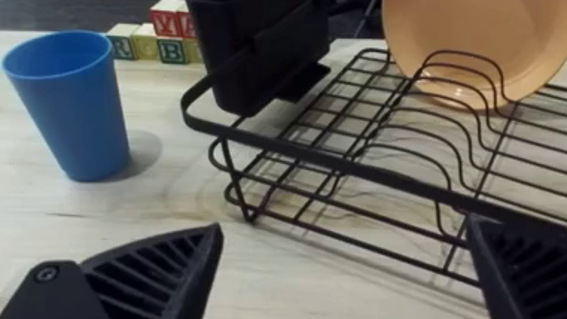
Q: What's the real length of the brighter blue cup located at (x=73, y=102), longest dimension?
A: around 121 mm
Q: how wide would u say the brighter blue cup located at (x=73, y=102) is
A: around 67 mm
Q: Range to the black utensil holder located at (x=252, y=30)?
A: around 421 mm
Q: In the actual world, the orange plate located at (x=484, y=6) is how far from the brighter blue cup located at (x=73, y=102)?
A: around 357 mm
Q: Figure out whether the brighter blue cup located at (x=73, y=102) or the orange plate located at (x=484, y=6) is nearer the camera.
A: the brighter blue cup
